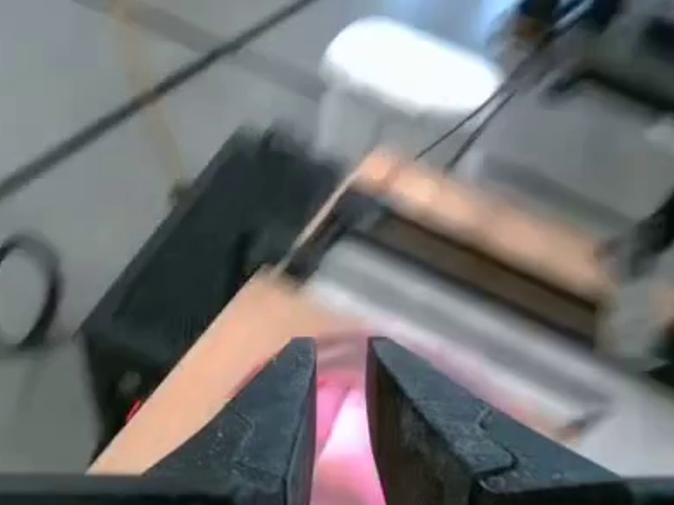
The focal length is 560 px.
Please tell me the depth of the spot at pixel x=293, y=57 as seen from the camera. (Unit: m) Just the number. 2.250
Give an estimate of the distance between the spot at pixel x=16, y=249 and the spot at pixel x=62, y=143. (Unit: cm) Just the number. 44.1
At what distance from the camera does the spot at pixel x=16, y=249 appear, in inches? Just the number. 53.7
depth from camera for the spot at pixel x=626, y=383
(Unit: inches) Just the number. 18.8
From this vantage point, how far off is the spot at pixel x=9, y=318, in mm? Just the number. 1237
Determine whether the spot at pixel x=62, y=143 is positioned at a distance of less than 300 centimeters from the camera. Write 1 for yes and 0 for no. 1
